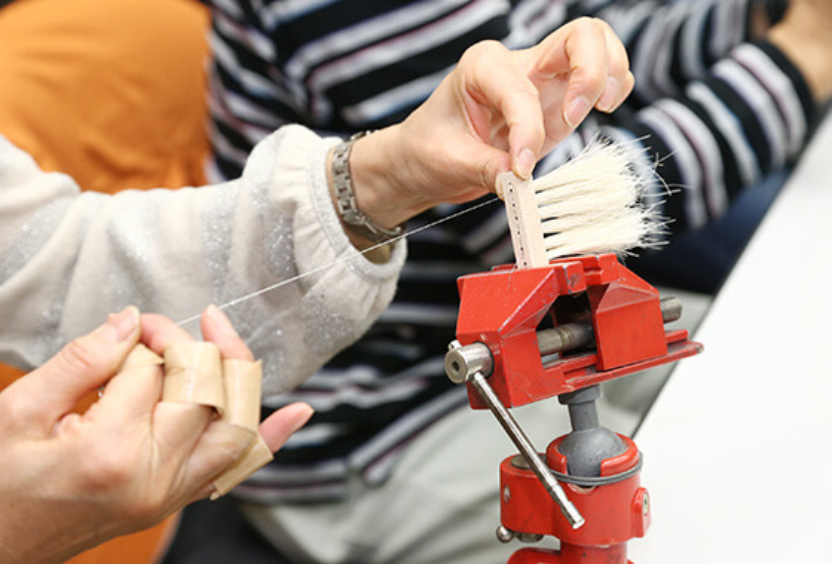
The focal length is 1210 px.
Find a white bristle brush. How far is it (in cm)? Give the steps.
Location: (580, 208)
Edge pixels: (508, 223), (641, 195)
Apparent size = √((641 - 508)² + (223 - 195)²) = 136 px
True size ≈ 7.3 cm
Distance from the camera = focal length · true size / apparent size = 1210 · 7.3 / 136 = 64.9 cm
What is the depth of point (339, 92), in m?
0.839
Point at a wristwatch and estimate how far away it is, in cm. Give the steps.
Location: (349, 198)
Edge pixels: (336, 146), (375, 242)
Apparent size = √((375 - 336)² + (242 - 146)²) = 104 px
True size ≈ 6.4 cm
Distance from the camera = focal length · true size / apparent size = 1210 · 6.4 / 104 = 74.5 cm
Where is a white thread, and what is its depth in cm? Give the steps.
Location: (340, 258)
Edge pixels: (177, 324), (498, 199)
Apparent size = √((498 - 177)² + (324 - 199)²) = 344 px
True size ≈ 22.7 cm
Distance from the camera = focal length · true size / apparent size = 1210 · 22.7 / 344 = 79.8 cm
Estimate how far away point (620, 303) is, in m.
0.613
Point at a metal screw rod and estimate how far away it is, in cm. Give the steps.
Location: (526, 448)
Edge pixels: (473, 373), (580, 526)
Apparent size = √((580 - 473)² + (526 - 373)²) = 187 px
True size ≈ 8.9 cm
Distance from the camera = focal length · true size / apparent size = 1210 · 8.9 / 187 = 57.6 cm
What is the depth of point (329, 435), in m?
0.941
